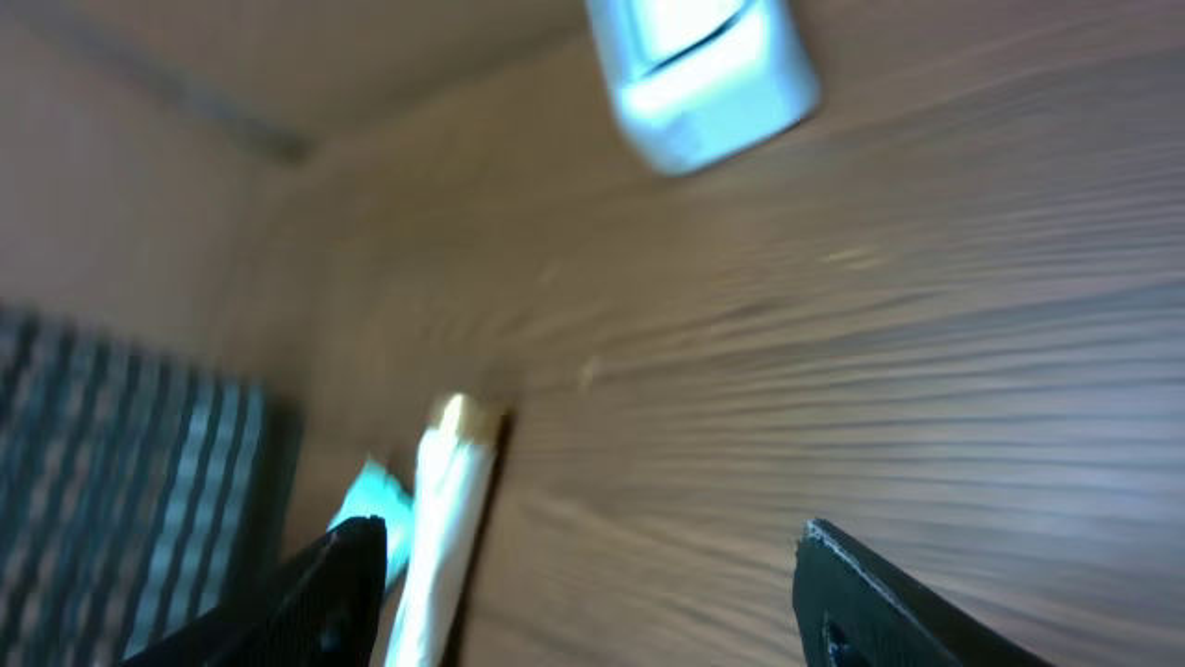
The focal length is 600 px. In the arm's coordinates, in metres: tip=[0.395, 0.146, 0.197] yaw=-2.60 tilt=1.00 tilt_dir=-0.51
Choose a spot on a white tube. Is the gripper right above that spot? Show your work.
White tube: pixel (454, 456)
Going straight down, the gripper lands at: (893, 568)
Error right in the picture: about -0.244 m
Error up in the picture: about 0.066 m
Picture right, in the arm's axes = (cos(yaw), sin(yaw)) = (cos(-2.60), sin(-2.60)) = (-0.857, -0.516)
Picture up, in the arm's axes = (-sin(yaw), cos(yaw)) = (0.516, -0.857)
Move = error right * picture right + error up * picture up = -0.244 * (-0.857, -0.516) + 0.066 * (0.516, -0.857) = (0.243, 0.069) m
New position = tip + move = (0.395, 0.146) + (0.243, 0.069) = (0.638, 0.215) m
Length of the move = sqrt(0.243^2 + 0.069^2) = 0.253 m
Lined up (within 0.02 m)? 0.253 >= 0.02, so no
